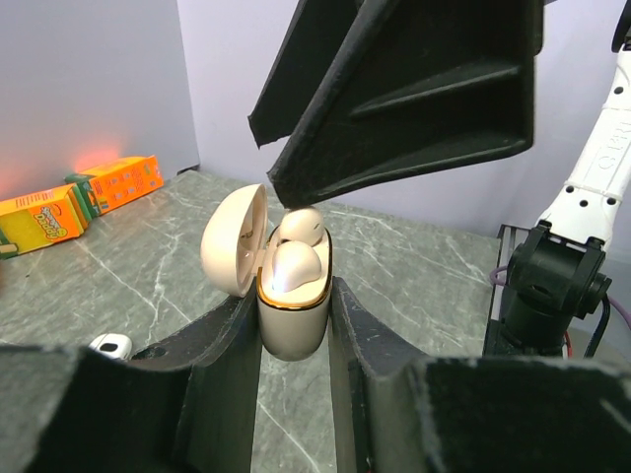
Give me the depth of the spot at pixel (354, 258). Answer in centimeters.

61.8 cm

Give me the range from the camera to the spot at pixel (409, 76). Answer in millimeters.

112 mm

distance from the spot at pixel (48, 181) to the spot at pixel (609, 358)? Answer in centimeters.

90.3 cm

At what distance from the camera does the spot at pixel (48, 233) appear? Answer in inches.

24.7 in

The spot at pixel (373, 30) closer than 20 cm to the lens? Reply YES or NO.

YES

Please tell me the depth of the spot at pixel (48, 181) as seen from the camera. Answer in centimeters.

69.8 cm

